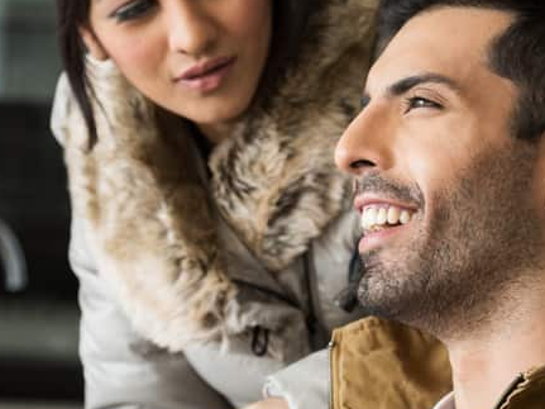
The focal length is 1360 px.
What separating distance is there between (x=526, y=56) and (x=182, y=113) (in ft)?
1.52

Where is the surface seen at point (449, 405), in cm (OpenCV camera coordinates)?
(17, 19, 131)

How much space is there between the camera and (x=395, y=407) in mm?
1369

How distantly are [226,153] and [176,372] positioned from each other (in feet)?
0.97

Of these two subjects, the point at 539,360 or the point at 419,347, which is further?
the point at 419,347

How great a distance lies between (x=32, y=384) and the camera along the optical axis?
12.3 feet

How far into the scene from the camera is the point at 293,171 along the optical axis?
161 centimetres

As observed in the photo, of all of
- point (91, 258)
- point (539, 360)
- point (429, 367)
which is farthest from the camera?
point (91, 258)

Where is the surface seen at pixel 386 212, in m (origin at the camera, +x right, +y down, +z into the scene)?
(0.10, 0.01, 1.25)

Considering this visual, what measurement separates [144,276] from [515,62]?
59 cm

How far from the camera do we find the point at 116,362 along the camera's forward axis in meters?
1.74

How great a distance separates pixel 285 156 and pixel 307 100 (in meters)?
0.07

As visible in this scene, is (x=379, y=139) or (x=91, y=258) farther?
(x=91, y=258)

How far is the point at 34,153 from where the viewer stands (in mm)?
3532

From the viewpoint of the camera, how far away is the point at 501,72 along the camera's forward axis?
4.09ft

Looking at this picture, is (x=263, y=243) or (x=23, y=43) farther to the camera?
(x=23, y=43)

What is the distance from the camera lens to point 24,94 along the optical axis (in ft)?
11.5

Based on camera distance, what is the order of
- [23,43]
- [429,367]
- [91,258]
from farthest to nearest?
1. [23,43]
2. [91,258]
3. [429,367]

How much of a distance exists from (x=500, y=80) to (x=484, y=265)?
0.17 meters

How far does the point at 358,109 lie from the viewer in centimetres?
160

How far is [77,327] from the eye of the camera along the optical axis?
12.2 ft

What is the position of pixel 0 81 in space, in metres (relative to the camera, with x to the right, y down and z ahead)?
(-0.70, -0.32, 3.51)

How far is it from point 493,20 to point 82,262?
727 mm
